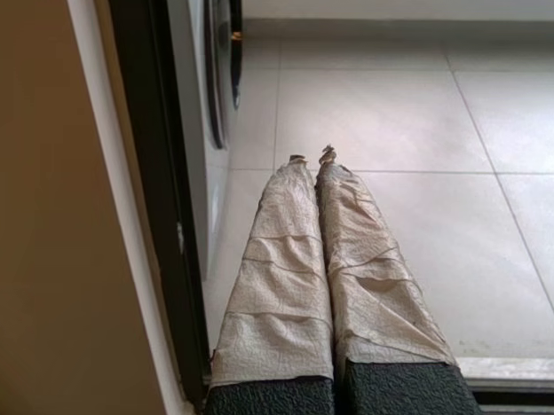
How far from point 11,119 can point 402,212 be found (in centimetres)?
134.7

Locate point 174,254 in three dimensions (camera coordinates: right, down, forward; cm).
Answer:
(-10.7, 4.8, 59.4)

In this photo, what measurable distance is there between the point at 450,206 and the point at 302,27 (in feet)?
3.83

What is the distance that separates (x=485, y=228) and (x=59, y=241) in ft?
4.32

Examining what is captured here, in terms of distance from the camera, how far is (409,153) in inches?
72.54

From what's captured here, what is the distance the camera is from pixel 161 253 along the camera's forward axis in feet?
1.93

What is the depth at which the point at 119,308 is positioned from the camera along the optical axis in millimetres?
515

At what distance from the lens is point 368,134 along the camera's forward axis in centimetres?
195.5

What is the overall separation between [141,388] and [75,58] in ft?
1.24

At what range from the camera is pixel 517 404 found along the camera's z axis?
1.06m

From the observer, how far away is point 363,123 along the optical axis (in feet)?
6.59

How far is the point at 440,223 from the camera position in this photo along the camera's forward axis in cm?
157.0

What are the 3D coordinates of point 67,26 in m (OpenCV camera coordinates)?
(-0.127, -0.110, 0.345)

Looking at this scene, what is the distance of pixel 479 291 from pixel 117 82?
1.14 m

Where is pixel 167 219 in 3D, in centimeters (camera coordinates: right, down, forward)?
(-10.7, 1.1, 55.9)

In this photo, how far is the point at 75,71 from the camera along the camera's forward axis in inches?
14.37

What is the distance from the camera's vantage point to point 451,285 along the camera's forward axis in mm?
1392
